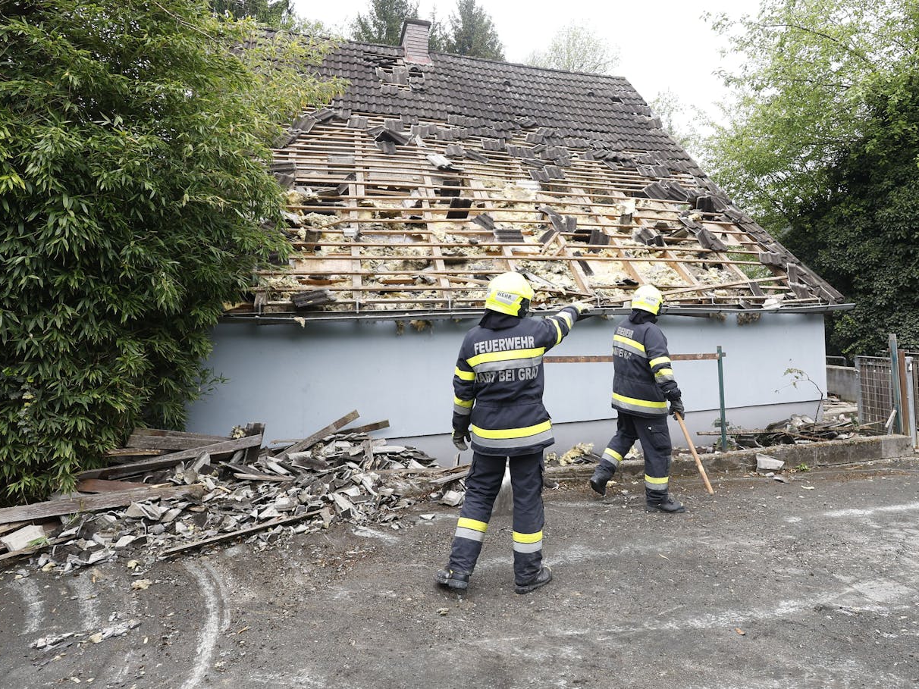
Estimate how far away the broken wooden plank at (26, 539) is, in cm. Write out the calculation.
Opposite edges: (2, 543), (43, 526)
Real size ≈ 31.8 cm
Apparent size = √((43 − 2)² + (543 − 526)²) = 44 px
Focal length ≈ 570 px
Distance from the camera = focal length × real size / apparent size = 570 × 31.8 / 44 = 412.0 cm
